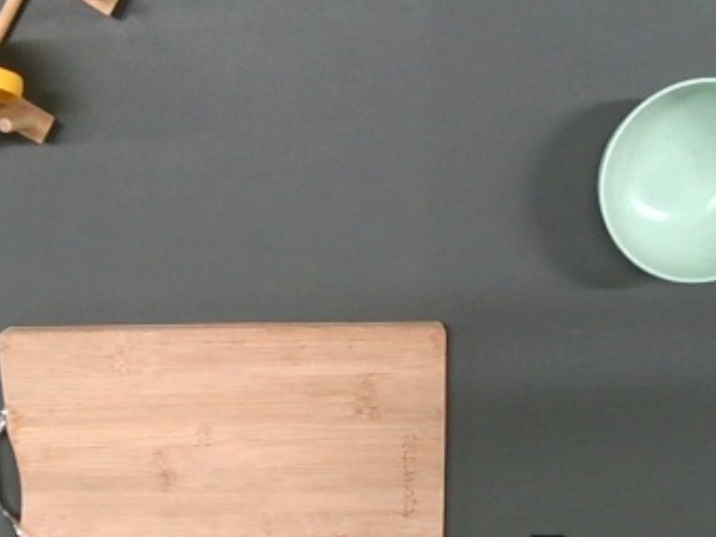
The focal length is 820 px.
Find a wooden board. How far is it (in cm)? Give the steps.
Pixel: (245, 468)
Edge pixels: (19, 472), (442, 468)
Size in pixels = sqrt((442 - 19)^2 + (472 - 468)^2) = 423 px
Physical size: about 32.5 cm
Depth = focal length * physical size / size in pixels = 820 * 32.5 / 423 = 63.0 cm
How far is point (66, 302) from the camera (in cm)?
60.7
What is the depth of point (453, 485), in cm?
63.8
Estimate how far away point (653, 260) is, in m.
0.564
